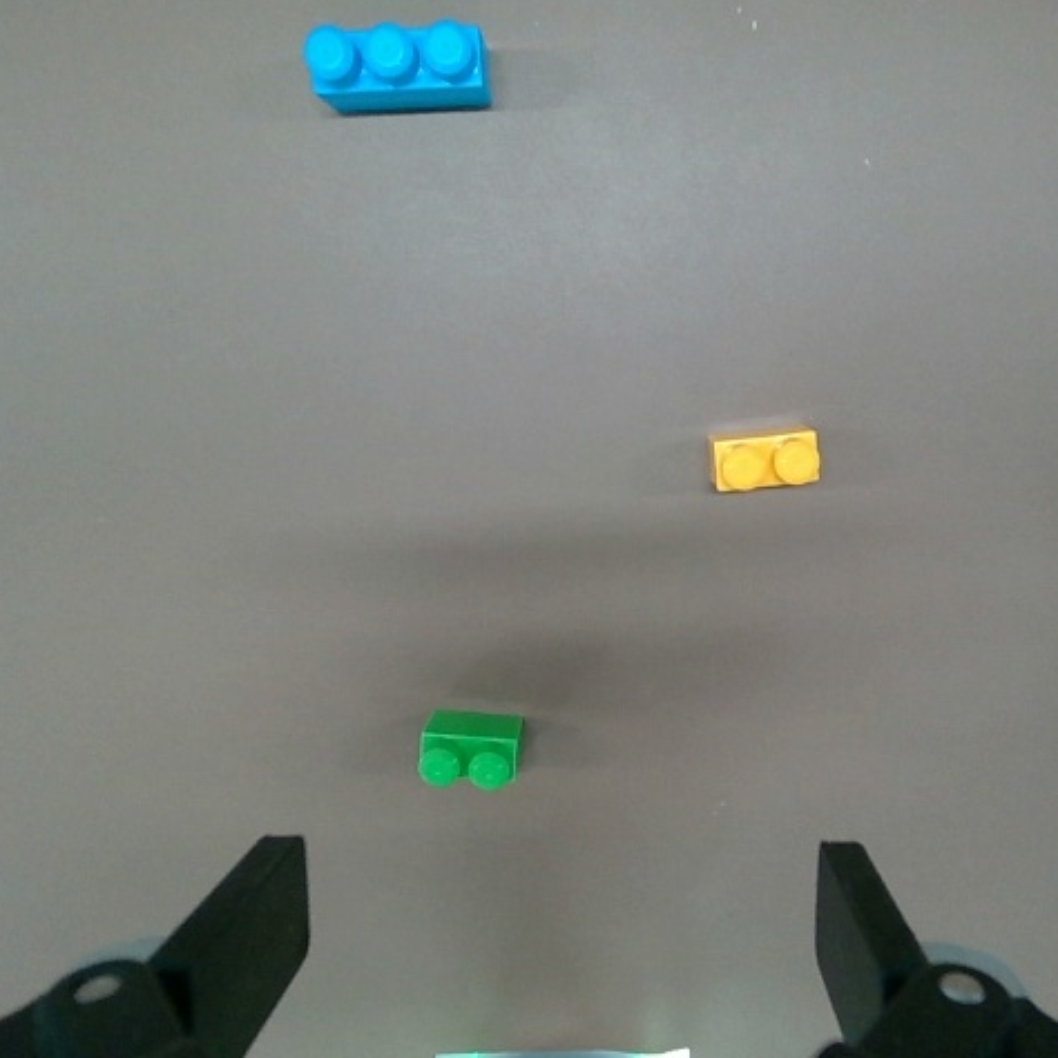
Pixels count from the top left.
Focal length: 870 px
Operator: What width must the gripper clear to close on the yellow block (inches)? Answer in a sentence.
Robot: To grasp the yellow block, the gripper must open about 1.4 inches.
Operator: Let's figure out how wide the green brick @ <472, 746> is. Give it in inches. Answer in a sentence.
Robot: The green brick @ <472, 746> is roughly 2.5 inches across.
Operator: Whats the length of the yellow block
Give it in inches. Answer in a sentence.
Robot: Along its longest axis, the yellow block measures 2.5 inches.
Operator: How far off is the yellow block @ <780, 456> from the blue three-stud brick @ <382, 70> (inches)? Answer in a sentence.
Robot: The vector from the blue three-stud brick @ <382, 70> to the yellow block @ <780, 456> has a length of 12.2 inches.
